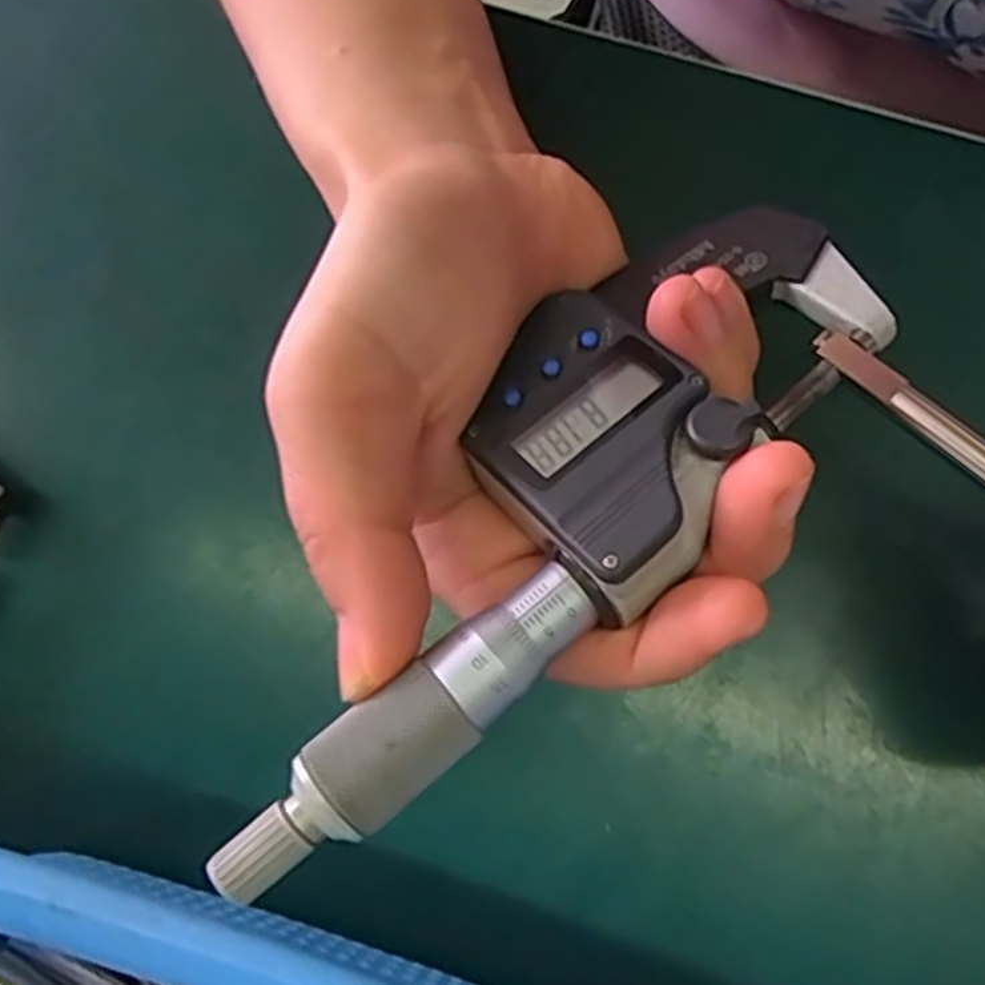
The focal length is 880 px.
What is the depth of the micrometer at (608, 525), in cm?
15.9
